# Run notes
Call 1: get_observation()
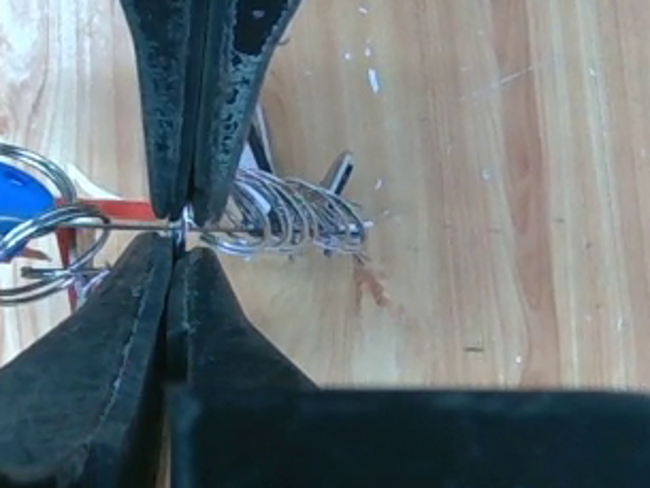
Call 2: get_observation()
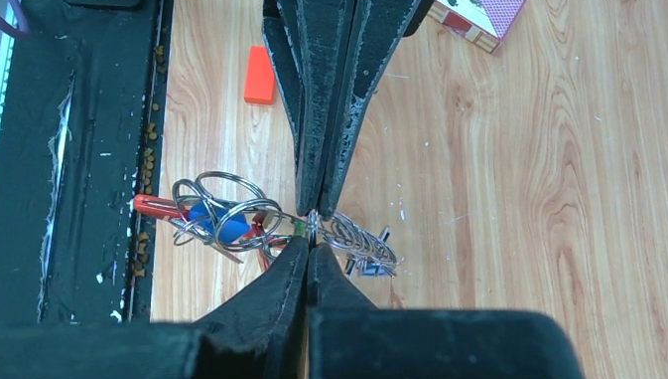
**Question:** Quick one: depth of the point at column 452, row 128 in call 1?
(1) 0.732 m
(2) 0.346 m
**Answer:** 2

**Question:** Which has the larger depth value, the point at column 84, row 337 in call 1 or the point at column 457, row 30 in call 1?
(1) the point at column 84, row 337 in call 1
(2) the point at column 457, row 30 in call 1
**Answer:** 2

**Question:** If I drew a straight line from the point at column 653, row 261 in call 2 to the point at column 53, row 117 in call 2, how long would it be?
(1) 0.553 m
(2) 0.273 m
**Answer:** 1

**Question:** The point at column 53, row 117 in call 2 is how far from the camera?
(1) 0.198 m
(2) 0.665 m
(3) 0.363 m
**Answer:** 3

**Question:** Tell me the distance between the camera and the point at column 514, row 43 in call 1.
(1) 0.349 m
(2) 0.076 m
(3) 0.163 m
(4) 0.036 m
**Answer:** 1

